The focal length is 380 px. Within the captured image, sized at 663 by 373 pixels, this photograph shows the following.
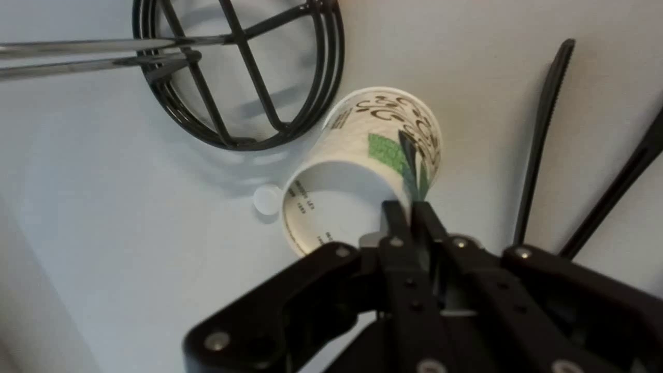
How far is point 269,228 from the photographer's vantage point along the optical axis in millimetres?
361

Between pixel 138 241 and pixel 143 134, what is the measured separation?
12.9cm

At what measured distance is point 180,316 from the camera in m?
0.449

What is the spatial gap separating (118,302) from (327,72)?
1.319 ft

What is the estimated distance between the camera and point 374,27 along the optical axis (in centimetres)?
26.9

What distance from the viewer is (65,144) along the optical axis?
15.98 inches

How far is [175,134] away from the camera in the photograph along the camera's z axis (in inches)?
14.02

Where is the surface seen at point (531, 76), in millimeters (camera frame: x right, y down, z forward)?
(130, -74, 251)

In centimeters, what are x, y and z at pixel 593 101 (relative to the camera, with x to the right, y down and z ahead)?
(16.7, -5.6, 24.5)

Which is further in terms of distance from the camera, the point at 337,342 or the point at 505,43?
the point at 505,43

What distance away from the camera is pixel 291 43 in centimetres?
29.0

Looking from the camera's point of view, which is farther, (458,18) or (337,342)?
(458,18)

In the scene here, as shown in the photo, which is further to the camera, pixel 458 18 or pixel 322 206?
pixel 458 18

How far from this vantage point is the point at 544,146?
0.263m

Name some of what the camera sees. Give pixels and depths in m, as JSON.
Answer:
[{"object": "tweezers", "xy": [542, 125], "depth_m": 0.241}, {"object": "stand", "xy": [240, 37], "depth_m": 0.256}]

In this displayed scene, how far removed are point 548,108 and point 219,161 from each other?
266mm

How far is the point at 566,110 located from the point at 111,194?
429 millimetres

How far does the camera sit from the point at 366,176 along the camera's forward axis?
17.1 cm
